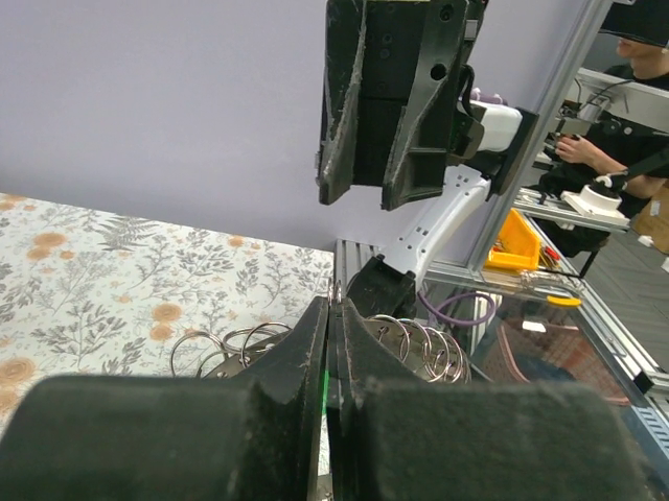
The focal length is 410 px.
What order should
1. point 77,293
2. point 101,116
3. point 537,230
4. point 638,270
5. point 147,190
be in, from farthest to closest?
point 638,270 > point 537,230 > point 147,190 > point 101,116 > point 77,293

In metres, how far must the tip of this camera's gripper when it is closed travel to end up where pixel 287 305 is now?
0.511

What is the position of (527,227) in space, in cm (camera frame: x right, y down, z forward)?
(44.0, -6.7, 93.4)

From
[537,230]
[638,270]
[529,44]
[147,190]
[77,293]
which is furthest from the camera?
[638,270]

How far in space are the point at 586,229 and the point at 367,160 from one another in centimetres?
135.7

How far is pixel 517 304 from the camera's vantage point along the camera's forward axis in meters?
0.820

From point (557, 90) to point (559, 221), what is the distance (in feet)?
2.353

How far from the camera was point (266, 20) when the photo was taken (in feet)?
2.110

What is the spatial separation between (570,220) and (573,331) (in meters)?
0.623

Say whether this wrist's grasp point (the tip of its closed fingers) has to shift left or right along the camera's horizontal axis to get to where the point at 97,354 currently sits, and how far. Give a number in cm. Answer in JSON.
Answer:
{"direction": "left", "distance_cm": 29.2}

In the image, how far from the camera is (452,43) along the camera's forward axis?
0.200 meters

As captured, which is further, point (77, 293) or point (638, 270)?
point (638, 270)

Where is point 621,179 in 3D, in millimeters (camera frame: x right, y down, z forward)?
(892, -242, 1259)

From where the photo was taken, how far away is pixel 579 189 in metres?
1.374

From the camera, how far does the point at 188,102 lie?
27.92 inches

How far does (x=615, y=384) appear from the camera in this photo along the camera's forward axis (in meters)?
0.675

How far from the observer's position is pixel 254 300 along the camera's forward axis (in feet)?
2.114

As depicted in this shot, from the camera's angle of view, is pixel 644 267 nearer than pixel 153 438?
No

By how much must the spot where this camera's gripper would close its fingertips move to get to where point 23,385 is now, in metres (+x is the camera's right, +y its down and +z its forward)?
(-0.343, 0.125, 0.294)

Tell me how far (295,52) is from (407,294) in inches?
17.63

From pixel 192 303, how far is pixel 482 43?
2.031 ft

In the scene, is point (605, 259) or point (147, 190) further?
point (605, 259)

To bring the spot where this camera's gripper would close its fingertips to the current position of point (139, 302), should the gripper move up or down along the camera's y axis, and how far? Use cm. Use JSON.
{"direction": "down", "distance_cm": 4.9}

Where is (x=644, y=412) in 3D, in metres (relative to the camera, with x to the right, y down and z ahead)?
(0.473, 0.242, 0.618)

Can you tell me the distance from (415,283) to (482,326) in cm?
29.0

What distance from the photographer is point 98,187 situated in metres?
0.793

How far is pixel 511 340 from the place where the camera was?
714 mm
